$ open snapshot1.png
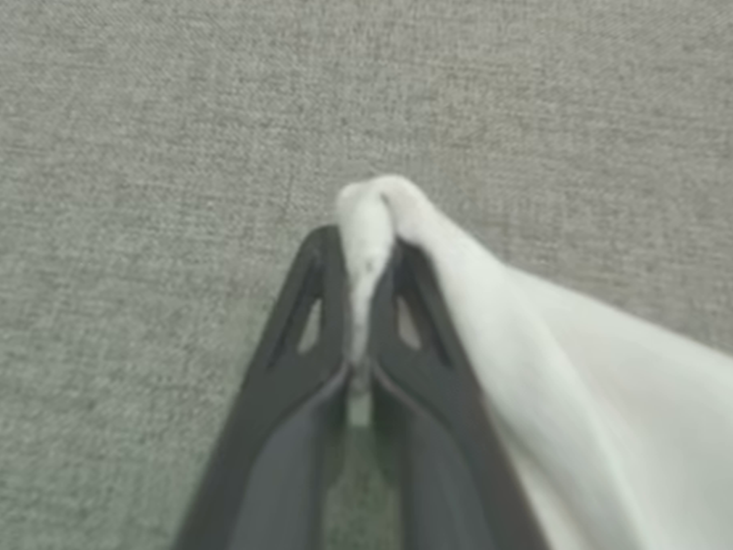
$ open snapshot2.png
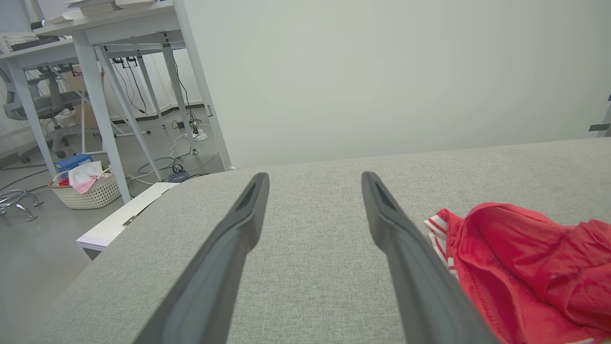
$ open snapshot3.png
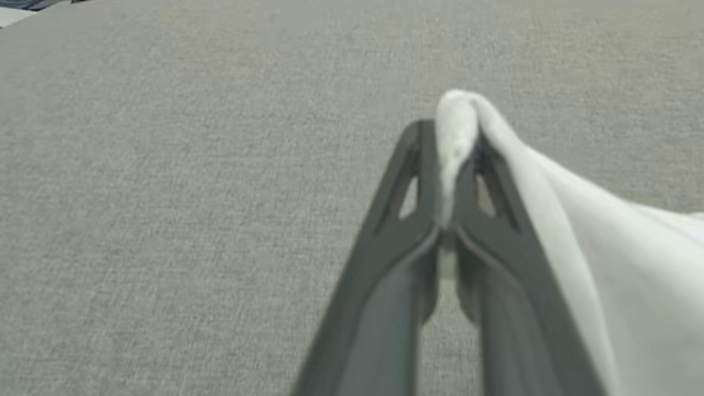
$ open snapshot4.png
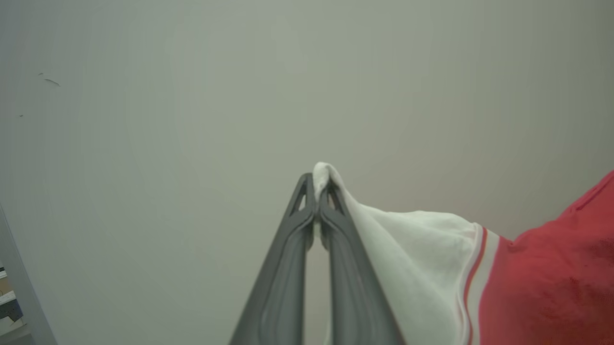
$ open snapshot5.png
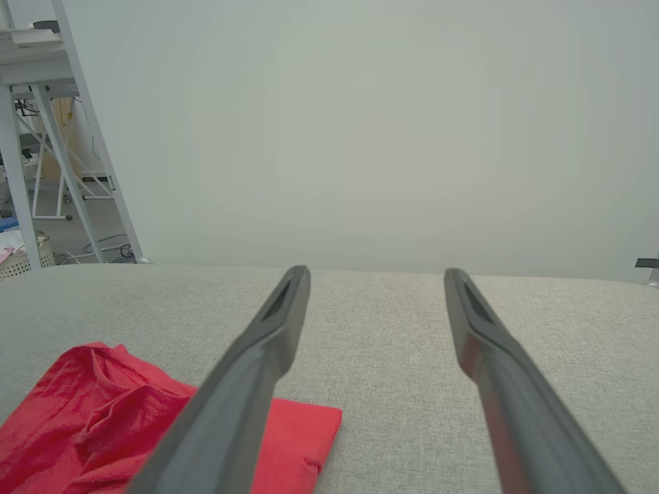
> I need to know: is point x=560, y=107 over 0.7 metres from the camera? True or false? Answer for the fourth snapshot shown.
false
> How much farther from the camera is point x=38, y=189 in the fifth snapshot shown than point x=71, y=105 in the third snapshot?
2.079 metres
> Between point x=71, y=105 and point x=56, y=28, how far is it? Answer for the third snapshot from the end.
approximately 0.112 metres
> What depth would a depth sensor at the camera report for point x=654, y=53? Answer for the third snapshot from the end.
approximately 0.320 metres
